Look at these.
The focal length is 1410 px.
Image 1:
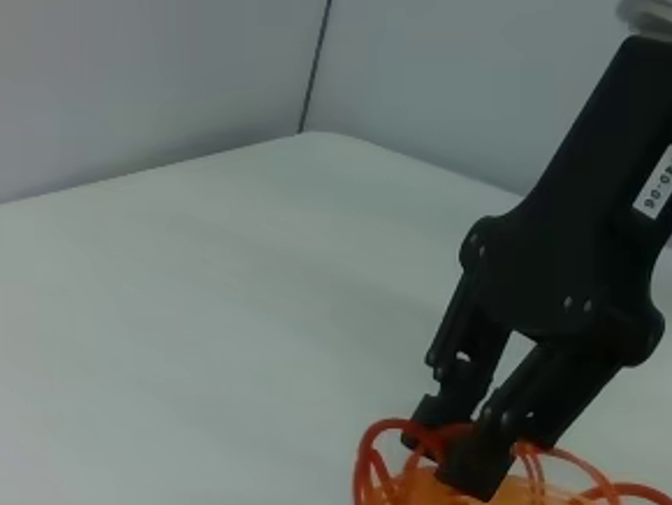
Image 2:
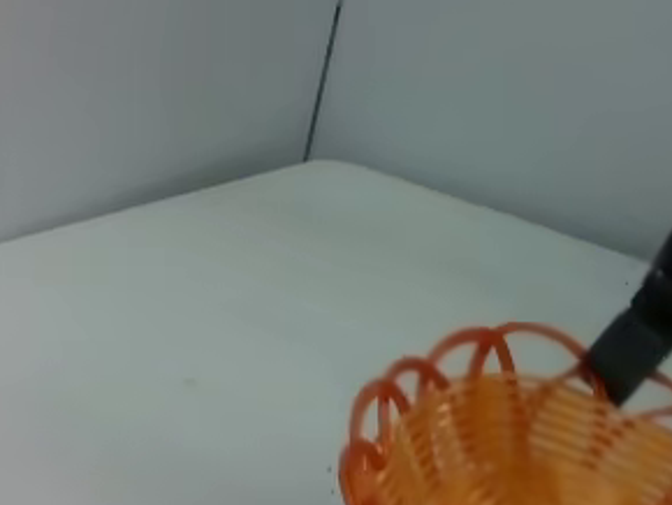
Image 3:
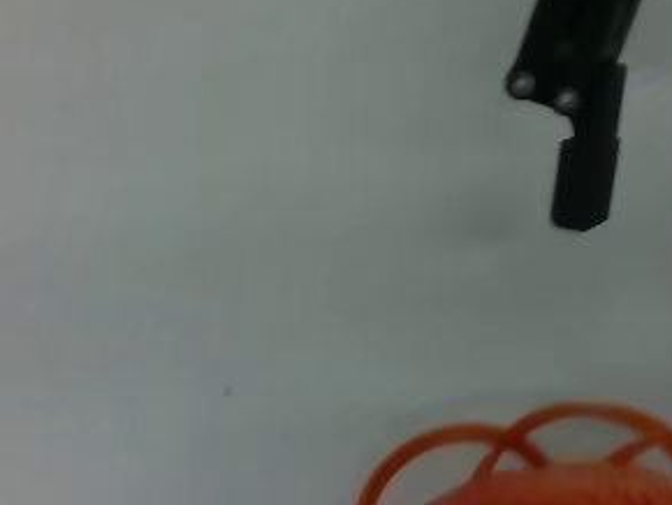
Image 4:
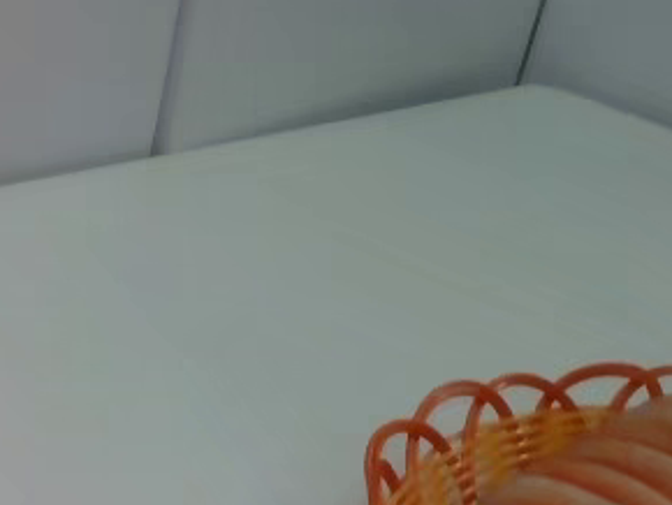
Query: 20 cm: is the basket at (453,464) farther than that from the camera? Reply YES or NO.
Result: YES
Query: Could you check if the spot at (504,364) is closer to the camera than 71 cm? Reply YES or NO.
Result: YES
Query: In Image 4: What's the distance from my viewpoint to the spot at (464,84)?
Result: 86.6 cm or so.
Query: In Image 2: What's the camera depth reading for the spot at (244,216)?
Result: Roughly 78.2 cm.
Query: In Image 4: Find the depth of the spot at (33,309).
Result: 46.1 cm, roughly.
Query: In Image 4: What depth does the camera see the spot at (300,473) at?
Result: About 40.7 cm.
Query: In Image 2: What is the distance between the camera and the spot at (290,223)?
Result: Looks like 78.6 cm.
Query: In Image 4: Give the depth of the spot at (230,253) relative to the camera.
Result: Its depth is about 54.4 cm.
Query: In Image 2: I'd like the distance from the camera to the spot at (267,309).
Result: The camera is 64.9 cm from the spot at (267,309).
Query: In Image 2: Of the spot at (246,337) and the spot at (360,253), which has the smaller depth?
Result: Going with the spot at (246,337).
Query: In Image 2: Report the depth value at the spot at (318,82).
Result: 92.4 cm from the camera.
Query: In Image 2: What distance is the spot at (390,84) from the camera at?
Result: 92.3 cm, roughly.
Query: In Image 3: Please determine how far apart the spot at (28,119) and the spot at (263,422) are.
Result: Straight line: 13.1 cm.
